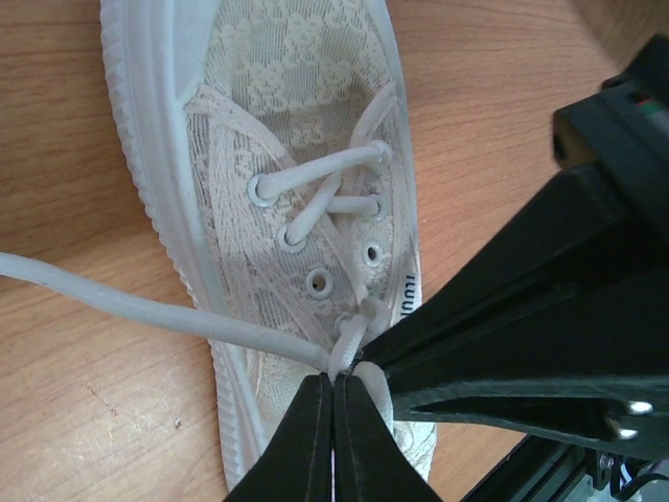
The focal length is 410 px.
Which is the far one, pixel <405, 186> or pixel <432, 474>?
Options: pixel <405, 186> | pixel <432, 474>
pixel <432, 474>
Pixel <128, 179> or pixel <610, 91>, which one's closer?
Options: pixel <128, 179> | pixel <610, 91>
pixel <610, 91>
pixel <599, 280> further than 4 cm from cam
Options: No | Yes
Yes
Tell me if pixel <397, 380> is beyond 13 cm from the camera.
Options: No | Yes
No
